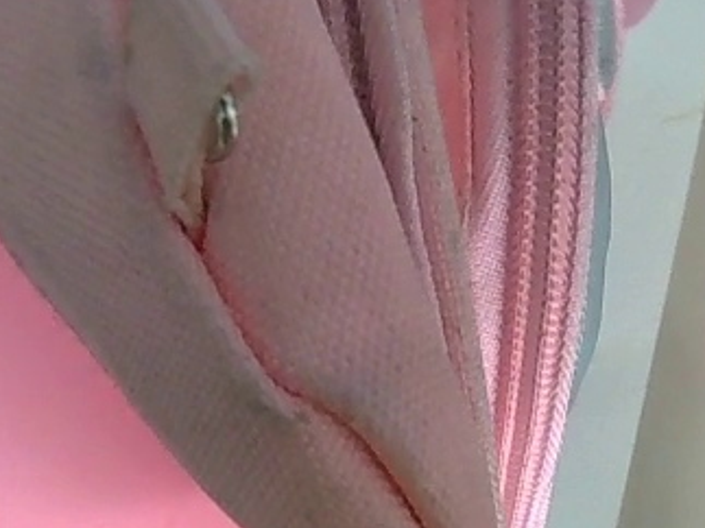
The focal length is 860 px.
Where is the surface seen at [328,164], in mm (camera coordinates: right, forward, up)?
(-2, 73, 8)

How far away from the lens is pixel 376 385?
0.07 metres

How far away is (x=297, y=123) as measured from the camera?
74 millimetres

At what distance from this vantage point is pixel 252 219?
7.3 centimetres

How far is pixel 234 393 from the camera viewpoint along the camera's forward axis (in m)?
0.07

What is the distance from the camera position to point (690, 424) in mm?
668

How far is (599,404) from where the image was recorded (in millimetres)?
595

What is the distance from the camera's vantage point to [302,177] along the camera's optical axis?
0.07m

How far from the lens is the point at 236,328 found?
0.07 m

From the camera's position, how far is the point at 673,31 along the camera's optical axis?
21.63 inches
